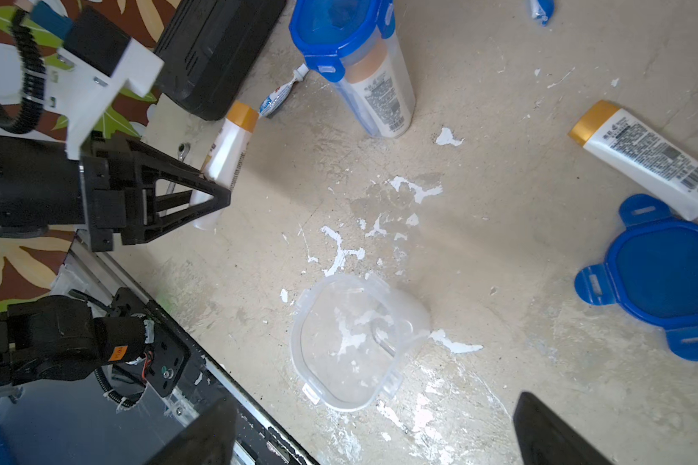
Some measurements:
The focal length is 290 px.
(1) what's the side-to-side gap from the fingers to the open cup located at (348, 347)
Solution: left: 31 millimetres
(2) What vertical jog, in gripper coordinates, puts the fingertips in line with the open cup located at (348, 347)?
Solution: down: 158 millimetres
